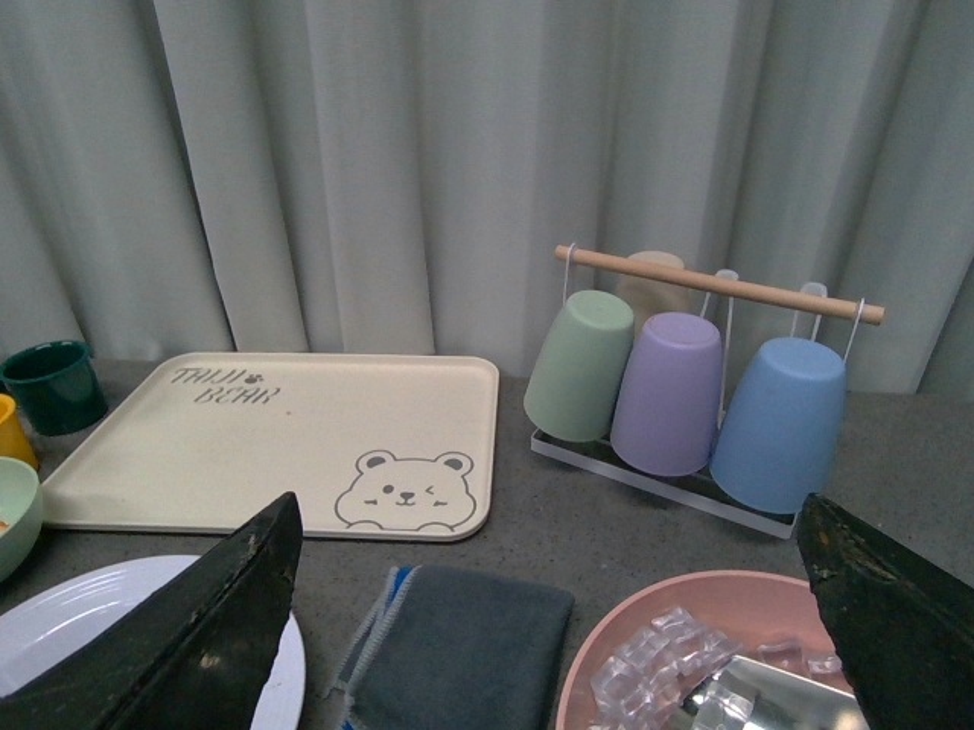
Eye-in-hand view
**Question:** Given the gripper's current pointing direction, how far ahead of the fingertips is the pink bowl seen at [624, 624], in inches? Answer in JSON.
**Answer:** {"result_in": 4.9}

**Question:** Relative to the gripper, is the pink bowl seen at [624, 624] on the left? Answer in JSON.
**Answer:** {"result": false}

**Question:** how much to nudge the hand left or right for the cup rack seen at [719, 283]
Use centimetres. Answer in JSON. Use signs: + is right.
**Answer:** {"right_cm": 17.7}

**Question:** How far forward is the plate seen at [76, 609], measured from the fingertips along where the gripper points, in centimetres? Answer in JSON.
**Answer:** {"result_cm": 19.4}

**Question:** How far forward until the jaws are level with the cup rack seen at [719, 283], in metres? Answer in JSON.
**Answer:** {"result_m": 0.382}

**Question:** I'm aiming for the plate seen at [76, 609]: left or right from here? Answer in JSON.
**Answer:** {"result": "left"}

